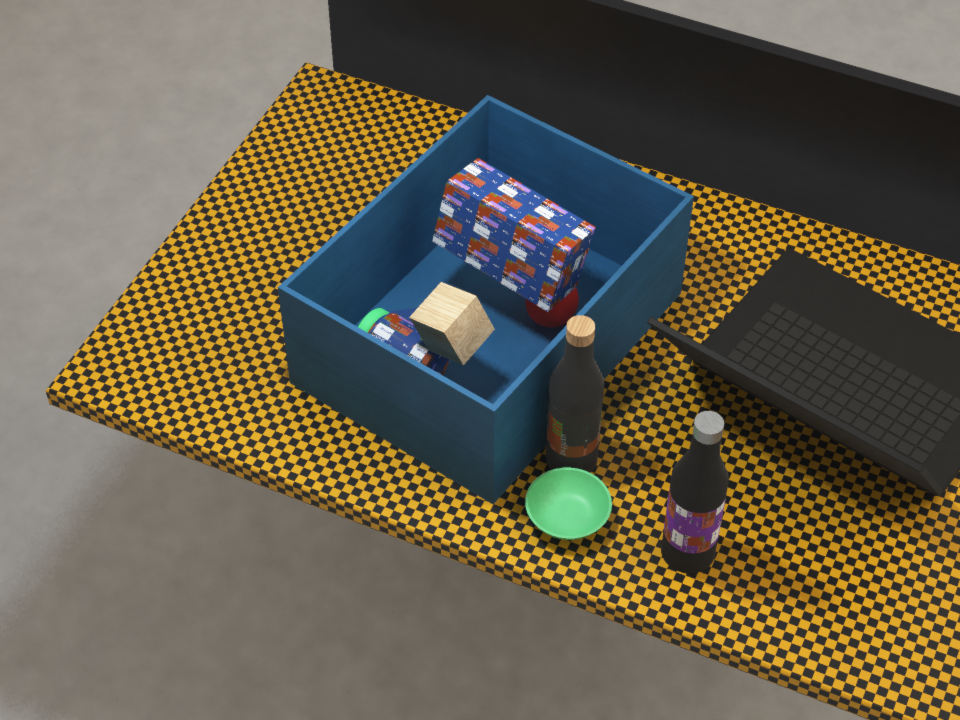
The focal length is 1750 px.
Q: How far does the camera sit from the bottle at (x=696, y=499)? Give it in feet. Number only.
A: 6.0
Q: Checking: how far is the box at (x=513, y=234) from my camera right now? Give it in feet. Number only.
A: 6.6
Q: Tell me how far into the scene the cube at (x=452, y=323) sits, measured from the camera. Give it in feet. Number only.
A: 6.4
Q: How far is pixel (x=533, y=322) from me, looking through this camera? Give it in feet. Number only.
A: 7.1
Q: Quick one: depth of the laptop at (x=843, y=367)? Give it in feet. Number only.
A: 6.9
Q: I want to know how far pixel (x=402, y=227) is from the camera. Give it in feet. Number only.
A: 7.0
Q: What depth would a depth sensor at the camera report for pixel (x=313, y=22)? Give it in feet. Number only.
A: 12.4
